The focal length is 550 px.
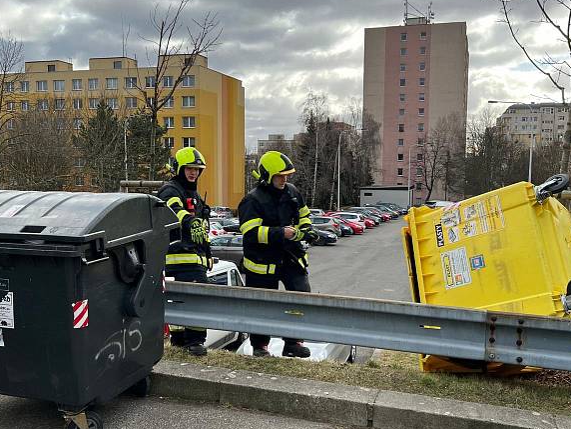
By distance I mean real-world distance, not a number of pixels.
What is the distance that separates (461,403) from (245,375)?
1471 mm

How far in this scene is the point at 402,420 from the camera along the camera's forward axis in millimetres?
3388

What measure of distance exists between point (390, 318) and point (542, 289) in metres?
1.15

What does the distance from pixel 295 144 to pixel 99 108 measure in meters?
30.6

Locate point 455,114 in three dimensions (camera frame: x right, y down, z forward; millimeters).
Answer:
(24620, -14461, 79015)

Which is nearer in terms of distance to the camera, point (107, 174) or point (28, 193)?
point (28, 193)

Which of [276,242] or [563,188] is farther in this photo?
[276,242]

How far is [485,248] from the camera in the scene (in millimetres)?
4328

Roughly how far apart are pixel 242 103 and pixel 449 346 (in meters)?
62.1

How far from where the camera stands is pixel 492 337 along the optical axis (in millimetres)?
3643

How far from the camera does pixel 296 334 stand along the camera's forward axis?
157 inches

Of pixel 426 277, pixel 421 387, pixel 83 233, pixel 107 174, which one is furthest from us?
pixel 107 174

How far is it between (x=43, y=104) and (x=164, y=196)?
42129 millimetres

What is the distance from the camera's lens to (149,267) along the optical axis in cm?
361

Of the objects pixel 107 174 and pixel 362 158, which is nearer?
pixel 107 174

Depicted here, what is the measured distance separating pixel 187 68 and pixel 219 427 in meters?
9.85

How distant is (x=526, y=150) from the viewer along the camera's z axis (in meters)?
55.9

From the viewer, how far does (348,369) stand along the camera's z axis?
165 inches

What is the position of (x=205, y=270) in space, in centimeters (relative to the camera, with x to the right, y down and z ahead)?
(-72, 50, 488)

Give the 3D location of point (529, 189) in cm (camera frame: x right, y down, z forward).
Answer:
(184, -19, 414)

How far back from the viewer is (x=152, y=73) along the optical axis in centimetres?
2444

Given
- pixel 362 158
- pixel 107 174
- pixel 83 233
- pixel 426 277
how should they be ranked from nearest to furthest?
pixel 83 233 < pixel 426 277 < pixel 107 174 < pixel 362 158

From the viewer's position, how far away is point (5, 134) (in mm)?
26891
